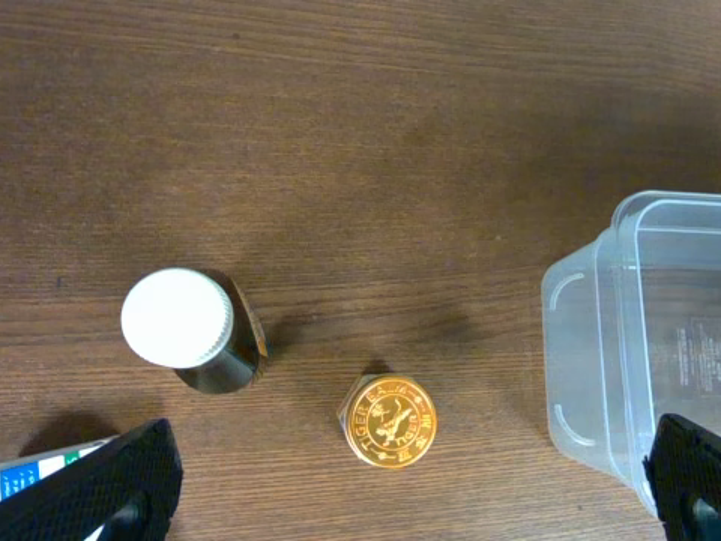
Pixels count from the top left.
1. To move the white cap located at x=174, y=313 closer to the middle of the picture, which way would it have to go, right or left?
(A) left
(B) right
(B)
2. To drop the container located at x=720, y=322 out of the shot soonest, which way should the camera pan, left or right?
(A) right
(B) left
(B)
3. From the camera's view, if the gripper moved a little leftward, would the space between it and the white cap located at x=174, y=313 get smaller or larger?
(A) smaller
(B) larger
(A)
